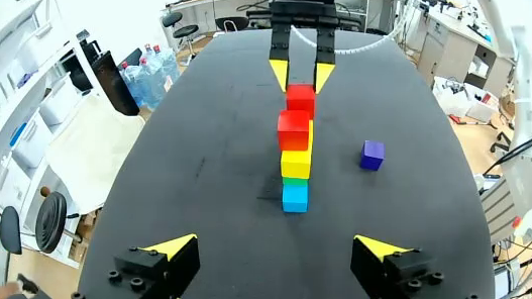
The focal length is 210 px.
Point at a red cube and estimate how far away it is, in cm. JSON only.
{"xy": [292, 121], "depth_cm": 20.3}
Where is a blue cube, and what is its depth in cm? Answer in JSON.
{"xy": [295, 194], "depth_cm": 25.4}
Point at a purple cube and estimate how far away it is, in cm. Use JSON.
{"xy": [373, 154], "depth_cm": 28.1}
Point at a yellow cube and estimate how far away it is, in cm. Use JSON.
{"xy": [295, 162], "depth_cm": 21.3}
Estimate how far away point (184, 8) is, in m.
2.387
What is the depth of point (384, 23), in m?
2.151
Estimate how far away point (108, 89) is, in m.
1.321
